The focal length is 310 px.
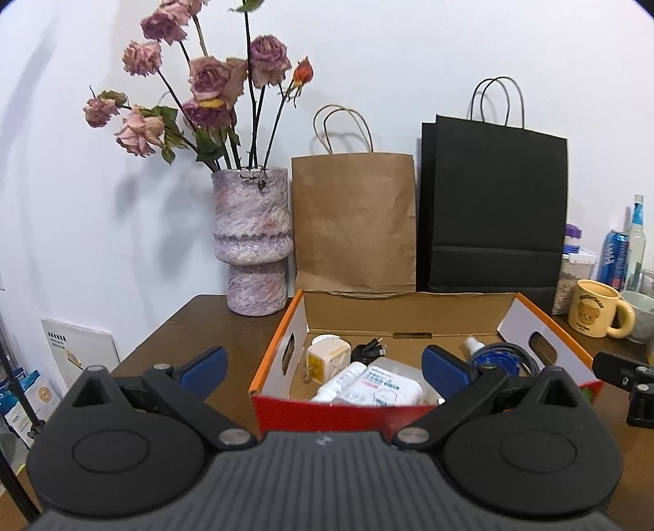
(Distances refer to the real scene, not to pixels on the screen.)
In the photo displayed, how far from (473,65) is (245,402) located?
66.3 centimetres

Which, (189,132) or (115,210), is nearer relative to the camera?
(189,132)

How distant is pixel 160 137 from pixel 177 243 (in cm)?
27.8

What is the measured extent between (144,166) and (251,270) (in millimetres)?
367

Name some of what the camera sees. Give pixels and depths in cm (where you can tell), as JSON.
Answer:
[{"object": "black paper bag", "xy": [493, 204], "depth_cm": 41.0}, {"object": "open orange-edged cardboard box", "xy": [409, 315], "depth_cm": 42.1}, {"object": "white packet", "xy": [384, 386], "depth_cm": 25.8}, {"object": "white bottle", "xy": [339, 382]}, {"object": "black cable", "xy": [370, 349]}, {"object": "brown paper bag", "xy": [354, 221], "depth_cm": 48.5}]

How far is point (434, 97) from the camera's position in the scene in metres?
0.464

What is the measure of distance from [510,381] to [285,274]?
498 mm

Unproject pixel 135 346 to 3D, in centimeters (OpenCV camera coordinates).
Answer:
(-52.1, 20.2, 70.3)

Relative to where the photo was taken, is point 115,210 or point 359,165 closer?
point 359,165

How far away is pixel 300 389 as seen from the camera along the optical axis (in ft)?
1.056

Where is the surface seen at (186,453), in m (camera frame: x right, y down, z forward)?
(-0.028, 0.037, 0.049)

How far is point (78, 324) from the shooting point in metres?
0.713

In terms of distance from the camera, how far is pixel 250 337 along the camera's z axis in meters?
0.436

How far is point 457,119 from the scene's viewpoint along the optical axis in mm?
387

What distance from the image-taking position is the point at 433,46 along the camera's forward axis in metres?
0.430

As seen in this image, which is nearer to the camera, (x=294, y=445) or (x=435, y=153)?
(x=294, y=445)

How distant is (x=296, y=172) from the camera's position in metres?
0.498

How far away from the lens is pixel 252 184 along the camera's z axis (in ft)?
1.396
